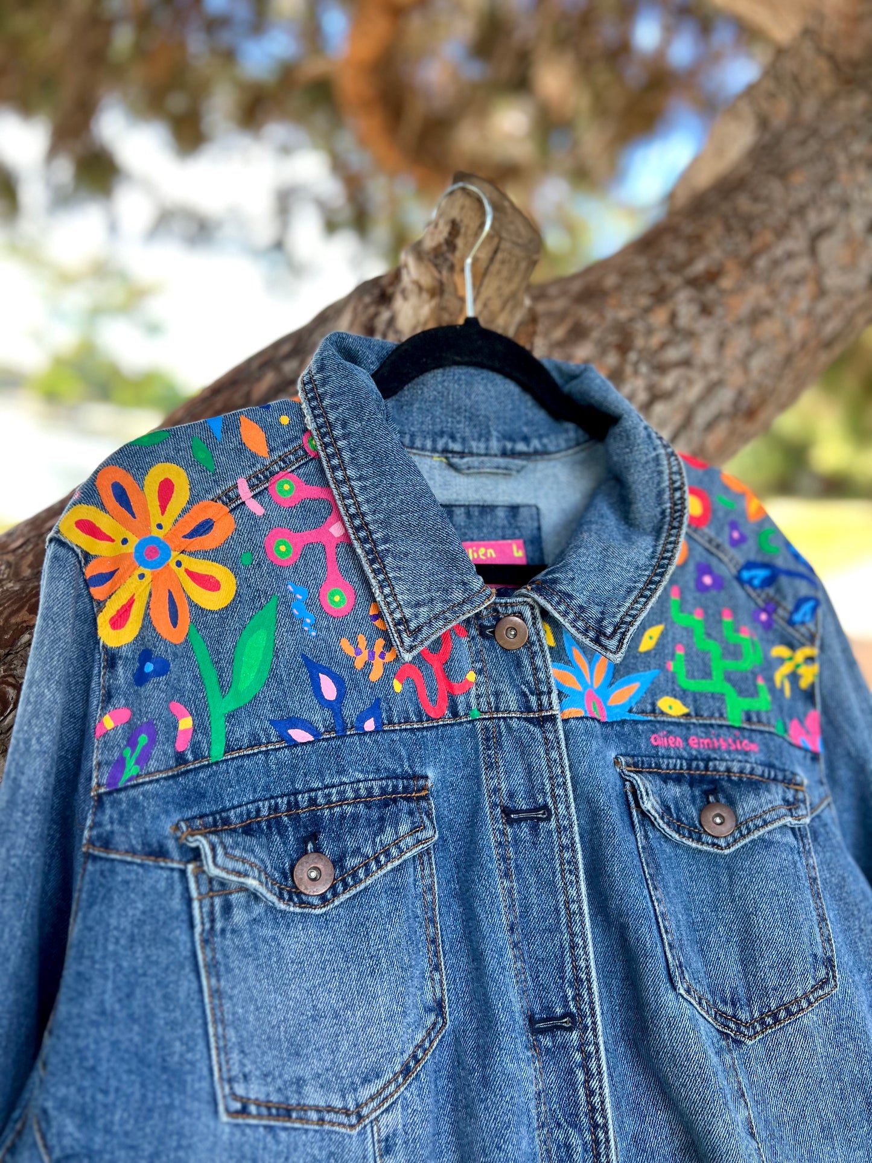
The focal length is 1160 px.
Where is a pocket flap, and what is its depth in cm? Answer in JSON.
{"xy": [315, 827], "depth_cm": 55.2}
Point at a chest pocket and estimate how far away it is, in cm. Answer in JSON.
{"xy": [317, 952], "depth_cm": 53.6}
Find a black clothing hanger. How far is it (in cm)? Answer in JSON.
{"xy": [484, 356], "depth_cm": 68.9}
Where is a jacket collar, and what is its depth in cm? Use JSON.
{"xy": [432, 544], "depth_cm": 60.2}
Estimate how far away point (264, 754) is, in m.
0.555
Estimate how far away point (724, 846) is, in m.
0.612
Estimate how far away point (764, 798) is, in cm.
63.0
